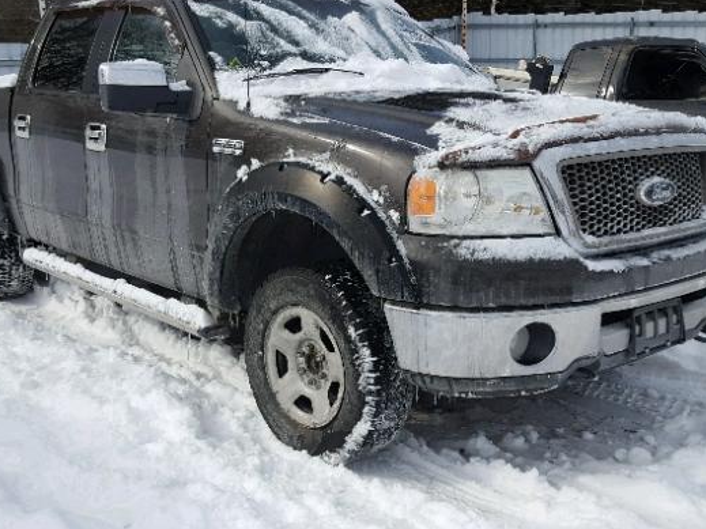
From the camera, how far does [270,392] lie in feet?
11.2

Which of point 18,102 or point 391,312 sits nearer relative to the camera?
point 391,312

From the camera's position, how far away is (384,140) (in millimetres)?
2904

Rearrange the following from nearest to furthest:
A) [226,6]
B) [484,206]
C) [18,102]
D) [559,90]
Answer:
[484,206], [226,6], [18,102], [559,90]

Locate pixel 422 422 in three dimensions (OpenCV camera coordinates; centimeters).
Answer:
(30, 69, 373)

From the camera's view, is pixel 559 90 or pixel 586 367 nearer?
pixel 586 367

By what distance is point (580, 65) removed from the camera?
8.02 meters

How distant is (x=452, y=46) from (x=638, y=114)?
1914mm

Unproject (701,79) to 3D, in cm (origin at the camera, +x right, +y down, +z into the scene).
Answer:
(295, -157, 725)

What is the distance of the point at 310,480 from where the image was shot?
10.3ft

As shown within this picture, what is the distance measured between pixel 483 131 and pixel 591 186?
41 cm

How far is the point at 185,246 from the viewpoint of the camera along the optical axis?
12.1ft

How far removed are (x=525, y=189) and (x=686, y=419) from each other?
150 centimetres

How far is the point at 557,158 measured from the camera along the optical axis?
2.82 metres

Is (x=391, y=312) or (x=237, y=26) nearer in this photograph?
(x=391, y=312)

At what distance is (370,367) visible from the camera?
299 centimetres

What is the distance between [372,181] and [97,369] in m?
1.94

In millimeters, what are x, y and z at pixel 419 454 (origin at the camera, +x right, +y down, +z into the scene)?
(263, 753, 3389)

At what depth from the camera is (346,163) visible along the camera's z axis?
295 centimetres

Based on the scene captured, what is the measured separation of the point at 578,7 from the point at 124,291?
1105 inches

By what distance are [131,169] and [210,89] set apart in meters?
0.61

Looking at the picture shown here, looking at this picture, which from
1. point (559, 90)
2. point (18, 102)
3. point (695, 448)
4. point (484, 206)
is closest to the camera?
point (484, 206)

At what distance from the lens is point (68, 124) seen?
432 centimetres
